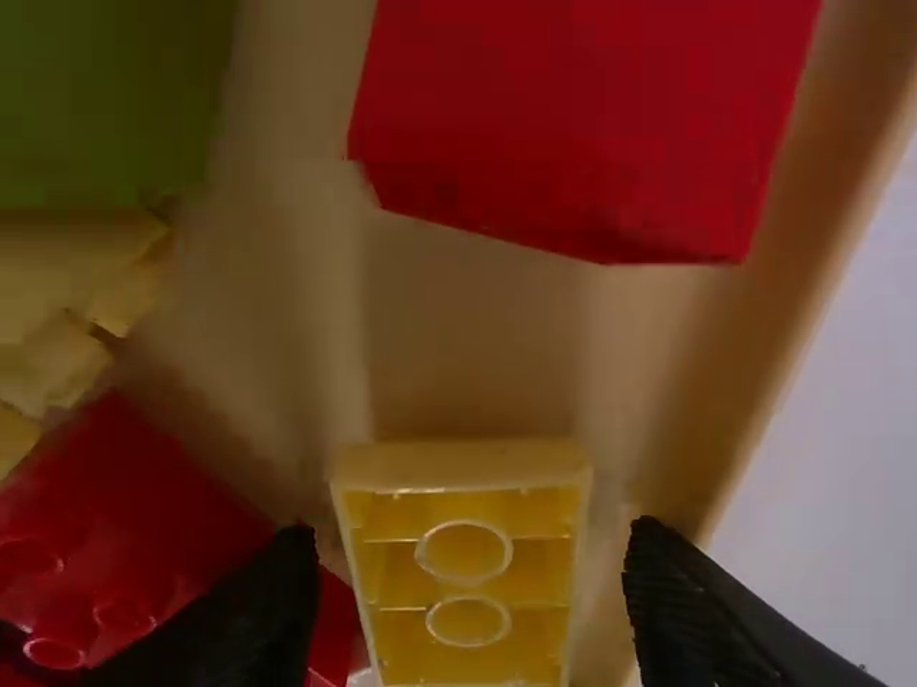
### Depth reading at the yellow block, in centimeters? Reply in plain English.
About 9.3 cm.

